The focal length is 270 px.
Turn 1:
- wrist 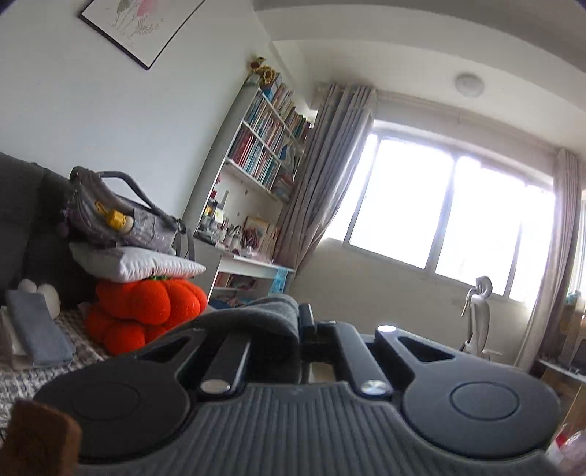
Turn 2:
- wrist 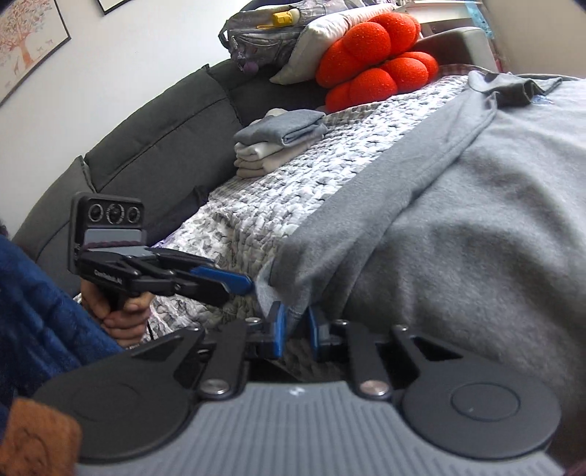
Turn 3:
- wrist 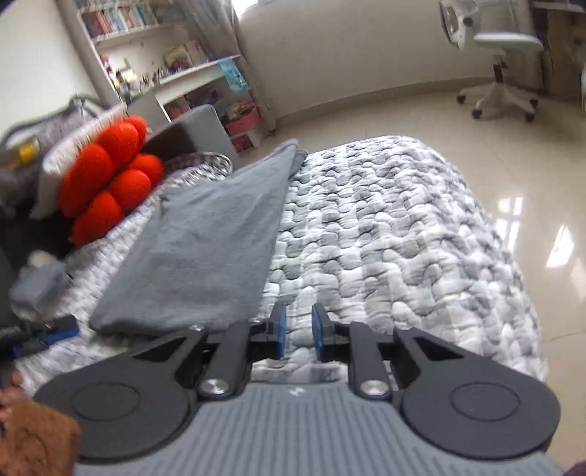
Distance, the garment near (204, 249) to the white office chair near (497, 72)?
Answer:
It comes to 1.71 m.
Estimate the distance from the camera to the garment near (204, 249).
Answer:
Somewhere near 0.27 m.
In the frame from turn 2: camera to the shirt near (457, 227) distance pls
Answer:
The camera is 0.12 m from the shirt near (457, 227).
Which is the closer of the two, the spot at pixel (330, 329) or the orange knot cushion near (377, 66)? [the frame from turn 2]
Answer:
The spot at pixel (330, 329) is closer.
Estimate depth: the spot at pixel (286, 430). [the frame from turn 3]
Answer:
The camera is 0.04 m from the spot at pixel (286, 430).
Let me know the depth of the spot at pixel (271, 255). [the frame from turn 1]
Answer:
Roughly 2.33 m from the viewpoint.
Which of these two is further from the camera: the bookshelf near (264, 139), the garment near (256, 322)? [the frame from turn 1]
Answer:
The bookshelf lies farther out.
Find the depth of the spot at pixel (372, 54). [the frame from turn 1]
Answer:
It's about 1.80 m away.
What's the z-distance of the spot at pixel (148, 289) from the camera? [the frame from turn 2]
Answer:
It's about 0.18 m away.
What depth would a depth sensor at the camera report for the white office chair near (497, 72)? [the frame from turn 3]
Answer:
The depth is 0.97 m.
